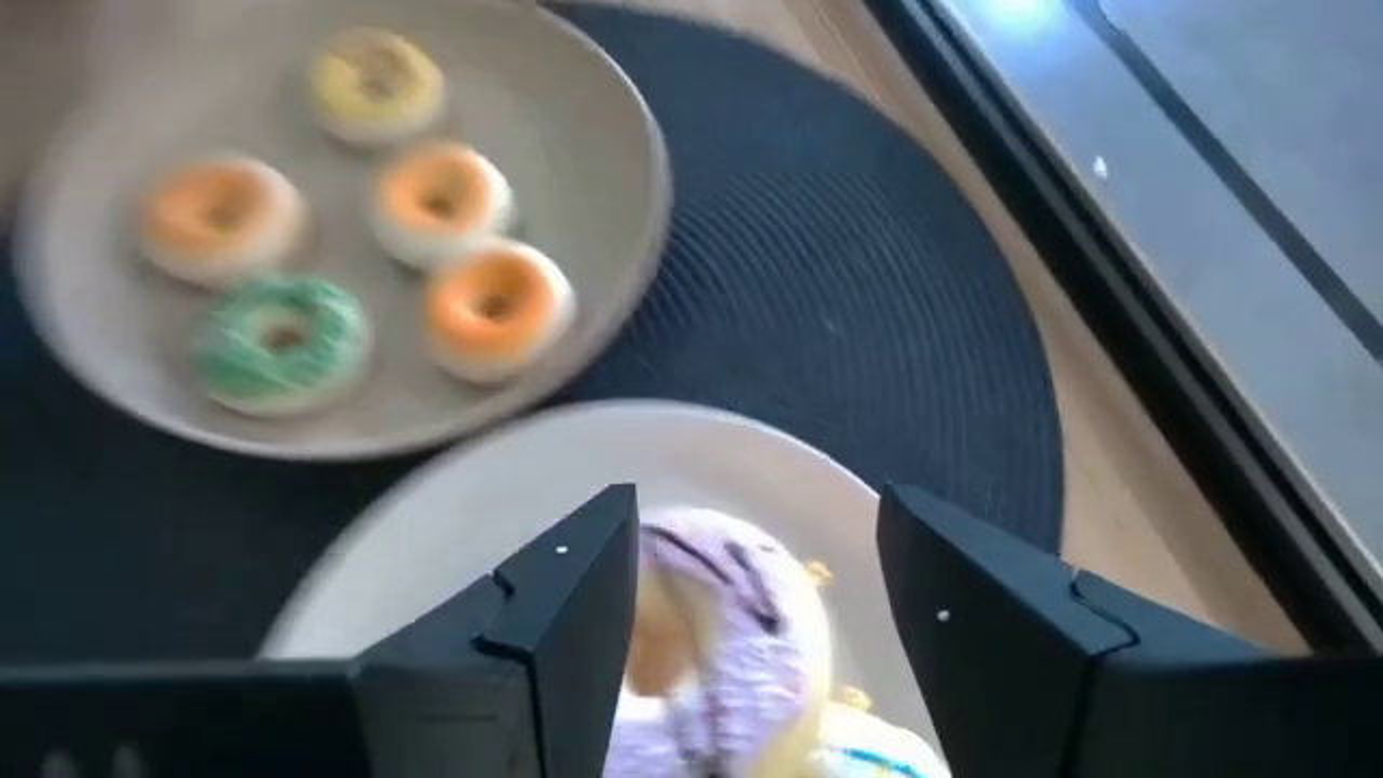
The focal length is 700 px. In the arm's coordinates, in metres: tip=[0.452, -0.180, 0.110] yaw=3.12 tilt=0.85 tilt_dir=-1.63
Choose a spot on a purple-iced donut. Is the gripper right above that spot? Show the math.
Purple-iced donut: at (724, 627)
Where the gripper would land: (738, 591)
Offset right in the picture ~ -0.003 m
Offset up in the picture ~ -0.008 m
Picture right, in the arm's axes = (cos(yaw), sin(yaw)) = (cos(3.12), sin(3.12)) = (-1.000, 0.022)
Picture up, in the arm's axes = (-sin(yaw), cos(yaw)) = (-0.022, -1.000)
Move = offset right * picture right + offset up * picture up = -0.003 * (-1.000, 0.022) + (-0.008) * (-0.022, -1.000) = (0.003, 0.008) m
New position = tip + move = (0.452, -0.180) + (0.003, 0.008) = (0.455, -0.172) m
Length of the move = sqrt(0.003**2 + 0.008**2) = 0.009 m
Lined up (within 0.02 m)? 0.009 < 0.02, so yes
